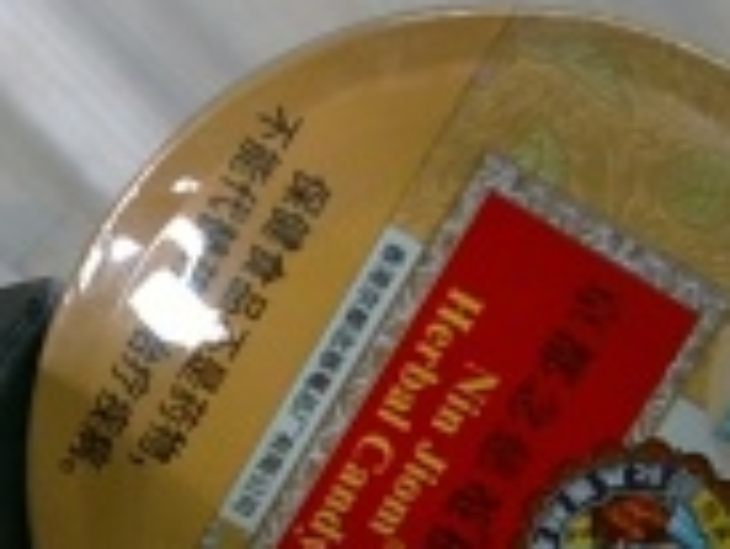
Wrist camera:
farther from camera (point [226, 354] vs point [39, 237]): point [39, 237]
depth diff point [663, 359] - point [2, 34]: -6 inches
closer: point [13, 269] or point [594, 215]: point [594, 215]
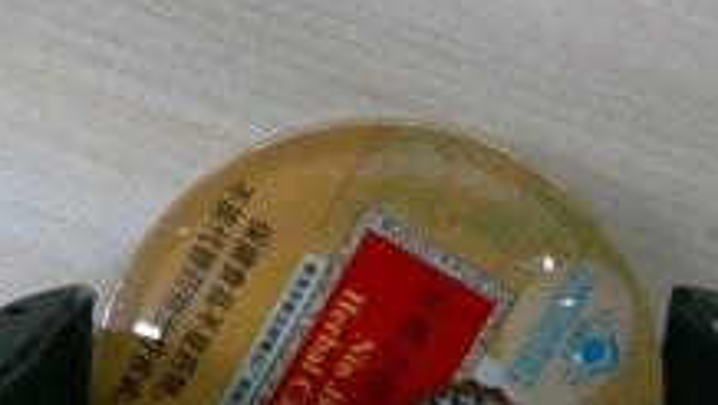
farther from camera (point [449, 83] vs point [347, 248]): point [449, 83]
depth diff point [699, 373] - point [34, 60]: -1 inch
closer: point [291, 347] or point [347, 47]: point [291, 347]
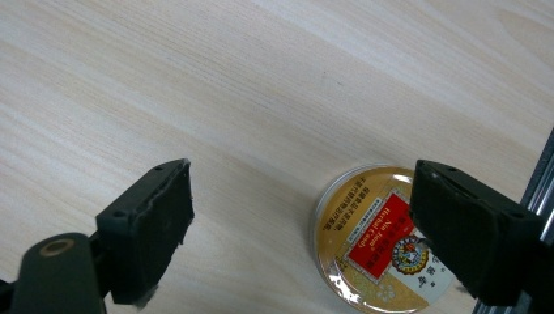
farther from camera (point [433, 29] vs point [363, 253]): point [433, 29]
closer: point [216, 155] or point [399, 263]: point [399, 263]
